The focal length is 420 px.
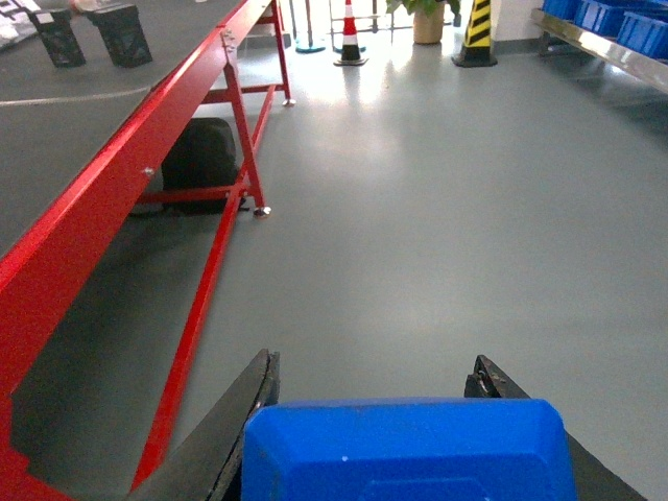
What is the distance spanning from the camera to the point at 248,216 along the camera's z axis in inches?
78.14

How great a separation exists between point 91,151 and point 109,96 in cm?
29.2

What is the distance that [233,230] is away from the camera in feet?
6.262

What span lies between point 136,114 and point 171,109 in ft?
0.397

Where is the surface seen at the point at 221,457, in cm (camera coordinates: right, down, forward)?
(-1.9, 3.1, 6.5)

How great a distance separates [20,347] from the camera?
1.583ft

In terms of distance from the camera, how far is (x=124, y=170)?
744 mm

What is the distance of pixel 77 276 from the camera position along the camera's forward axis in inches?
23.41

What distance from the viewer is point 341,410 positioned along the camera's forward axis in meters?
0.063

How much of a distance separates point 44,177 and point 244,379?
74.7 centimetres

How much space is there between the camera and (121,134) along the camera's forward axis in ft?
2.553

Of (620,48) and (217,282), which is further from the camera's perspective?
(620,48)

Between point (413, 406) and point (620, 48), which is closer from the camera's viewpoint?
point (413, 406)

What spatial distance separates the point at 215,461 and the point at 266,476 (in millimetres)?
11

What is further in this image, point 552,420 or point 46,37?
point 46,37

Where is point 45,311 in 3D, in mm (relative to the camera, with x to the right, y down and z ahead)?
(-372, 63, 526)

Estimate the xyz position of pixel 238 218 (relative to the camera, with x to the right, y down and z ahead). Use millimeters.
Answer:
(-485, -201, 1974)

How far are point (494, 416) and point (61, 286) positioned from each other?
25.06 inches

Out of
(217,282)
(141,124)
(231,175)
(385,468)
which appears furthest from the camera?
(231,175)

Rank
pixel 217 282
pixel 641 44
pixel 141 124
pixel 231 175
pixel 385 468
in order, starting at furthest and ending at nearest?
pixel 641 44 → pixel 231 175 → pixel 217 282 → pixel 141 124 → pixel 385 468

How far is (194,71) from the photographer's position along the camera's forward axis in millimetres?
1125

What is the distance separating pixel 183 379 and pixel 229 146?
1.092 m

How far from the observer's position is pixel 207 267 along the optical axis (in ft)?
4.868
